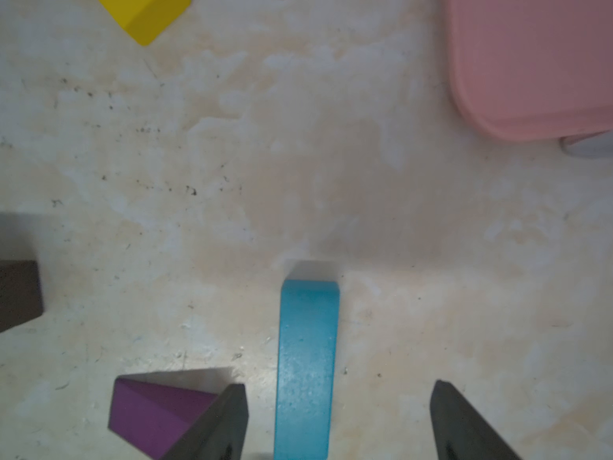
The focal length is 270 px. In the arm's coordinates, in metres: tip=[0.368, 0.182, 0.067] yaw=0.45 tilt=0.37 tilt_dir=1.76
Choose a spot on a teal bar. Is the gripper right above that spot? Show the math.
Teal bar: pixel (305, 367)
Where the gripper would land: (335, 334)
Offset right in the image ≈ -0.014 m
Offset up in the image ≈ -0.015 m
Image right, in the arm's axes = (cos(yaw), sin(yaw)) = (cos(0.45), sin(0.45)) = (0.900, 0.435)
Image up, in the arm's axes = (-sin(yaw), cos(yaw)) = (-0.435, 0.900)
Move = offset right × image right + offset up × image up = -0.014 × (0.900, 0.435) + (-0.015) × (-0.435, 0.900) = (-0.006, -0.020) m
New position = tip + move = (0.368, 0.182) + (-0.006, -0.020) = (0.362, 0.162) m
Distance to move = √((-0.006)² + (-0.020)²) = 0.021 m
Lined up (within 0.02 m)? 0.021 ≥ 0.02, so no
